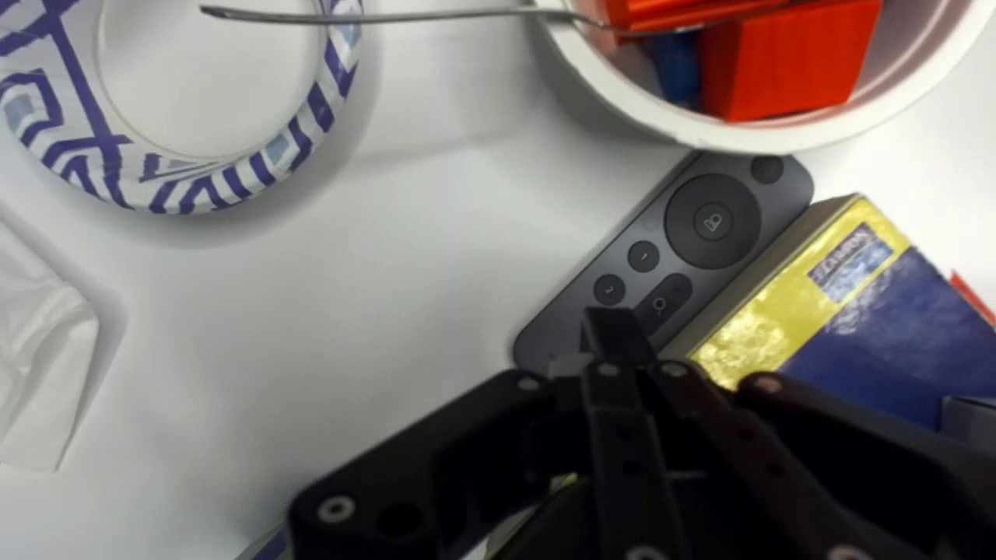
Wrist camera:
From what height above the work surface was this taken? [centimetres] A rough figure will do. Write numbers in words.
Twenty-five centimetres
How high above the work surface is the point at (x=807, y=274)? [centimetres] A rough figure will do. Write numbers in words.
Five centimetres
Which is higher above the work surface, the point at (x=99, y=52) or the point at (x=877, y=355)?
The point at (x=877, y=355)
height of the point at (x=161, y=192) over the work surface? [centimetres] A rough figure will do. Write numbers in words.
Four centimetres
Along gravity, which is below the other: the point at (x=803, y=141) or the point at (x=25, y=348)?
The point at (x=25, y=348)
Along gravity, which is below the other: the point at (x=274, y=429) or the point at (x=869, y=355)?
The point at (x=274, y=429)
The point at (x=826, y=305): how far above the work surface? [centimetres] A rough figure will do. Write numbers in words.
Five centimetres
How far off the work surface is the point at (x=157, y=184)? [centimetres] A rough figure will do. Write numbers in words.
Three centimetres
